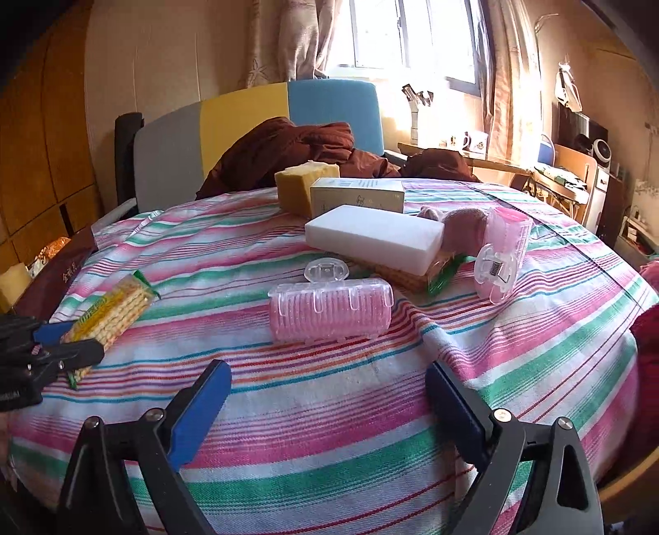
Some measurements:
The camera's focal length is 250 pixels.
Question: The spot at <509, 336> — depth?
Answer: 12.5 centimetres

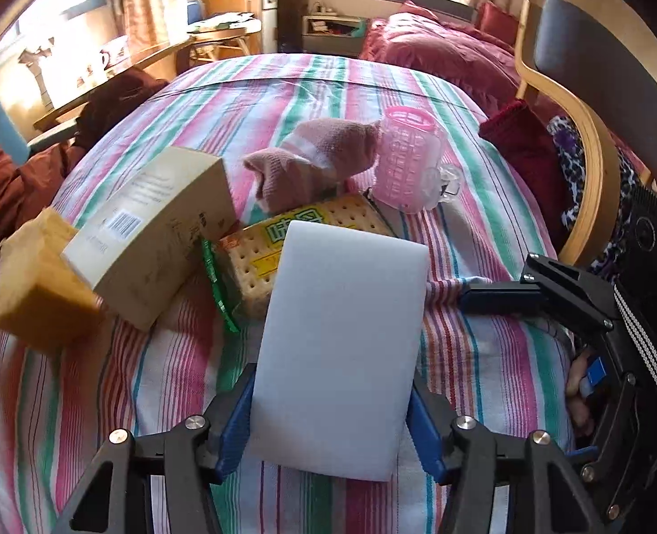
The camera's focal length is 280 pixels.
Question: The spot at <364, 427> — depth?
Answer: 8.5 centimetres

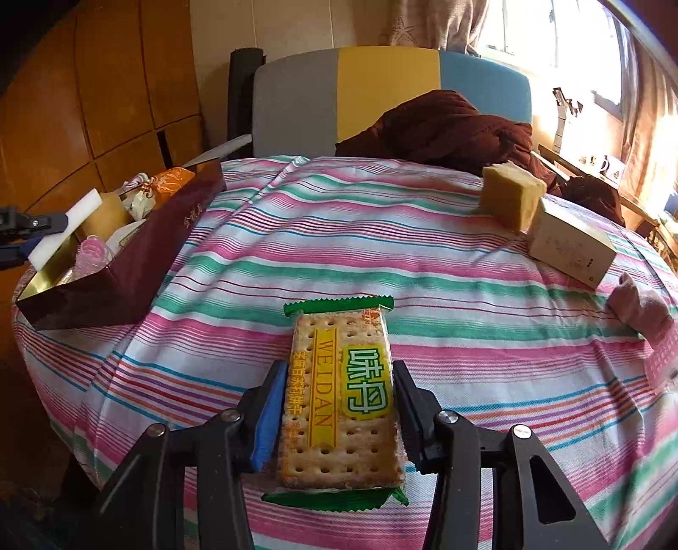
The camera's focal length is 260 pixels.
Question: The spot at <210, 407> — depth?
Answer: 11.6 centimetres

